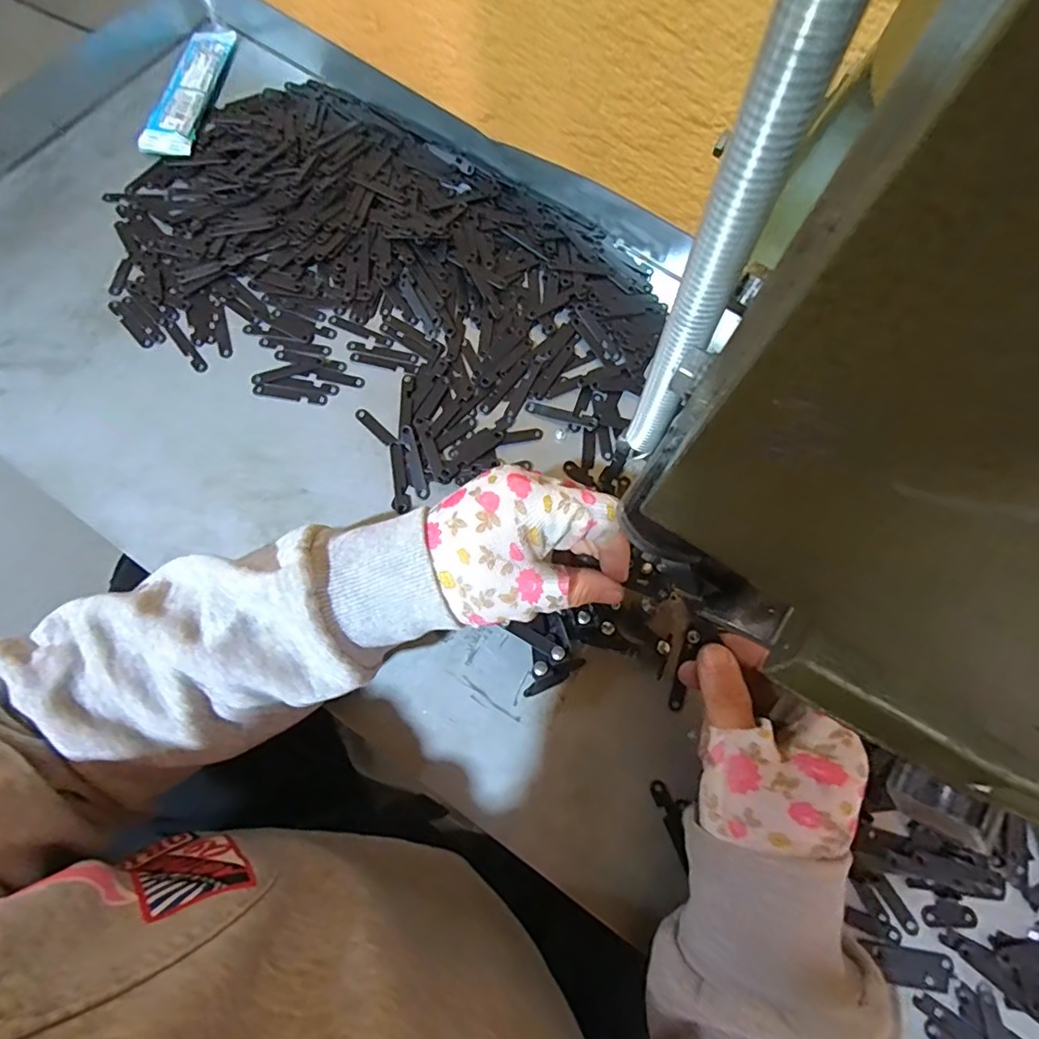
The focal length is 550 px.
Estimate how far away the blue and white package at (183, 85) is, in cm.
46.3
